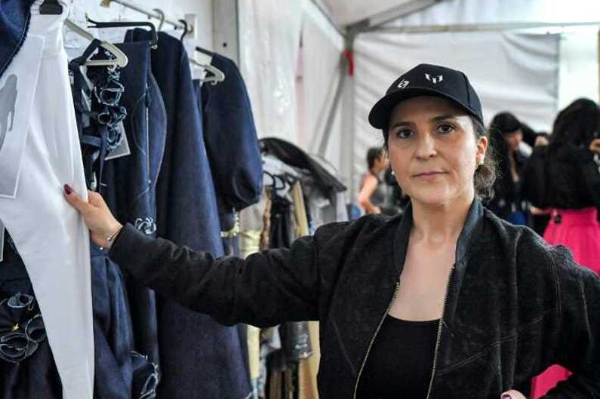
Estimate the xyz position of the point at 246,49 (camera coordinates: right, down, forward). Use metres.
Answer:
(-0.23, -0.65, 2.58)

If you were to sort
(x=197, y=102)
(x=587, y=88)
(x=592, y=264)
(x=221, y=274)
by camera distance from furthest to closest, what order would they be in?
(x=587, y=88) > (x=592, y=264) > (x=197, y=102) > (x=221, y=274)

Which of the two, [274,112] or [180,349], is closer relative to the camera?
[180,349]

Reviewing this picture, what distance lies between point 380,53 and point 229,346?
16.6ft

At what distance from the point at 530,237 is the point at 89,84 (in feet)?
2.89

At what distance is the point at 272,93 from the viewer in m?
3.11

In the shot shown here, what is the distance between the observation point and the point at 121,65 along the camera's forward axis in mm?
1162

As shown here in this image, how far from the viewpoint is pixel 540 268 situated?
3.48 feet

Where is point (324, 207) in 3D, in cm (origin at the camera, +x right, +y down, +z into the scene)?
(10, 3, 262)

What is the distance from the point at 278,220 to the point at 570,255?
1202 millimetres

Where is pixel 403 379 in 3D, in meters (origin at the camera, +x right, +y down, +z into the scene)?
(0.18, 0.31, 1.06)

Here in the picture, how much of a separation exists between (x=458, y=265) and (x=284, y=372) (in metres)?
1.37

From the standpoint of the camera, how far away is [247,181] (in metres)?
1.53

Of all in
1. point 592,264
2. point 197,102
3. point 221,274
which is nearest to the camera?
point 221,274

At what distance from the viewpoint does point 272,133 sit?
3.09 metres

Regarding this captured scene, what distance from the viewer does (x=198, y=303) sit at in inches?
45.7

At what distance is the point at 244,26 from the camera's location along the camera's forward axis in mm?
2482

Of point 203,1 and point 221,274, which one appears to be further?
point 203,1

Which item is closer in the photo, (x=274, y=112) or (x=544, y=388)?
(x=544, y=388)

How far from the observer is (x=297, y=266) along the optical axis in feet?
3.99

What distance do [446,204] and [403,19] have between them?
5296 mm

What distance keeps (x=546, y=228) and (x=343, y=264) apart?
240cm

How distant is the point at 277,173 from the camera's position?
2.20 meters
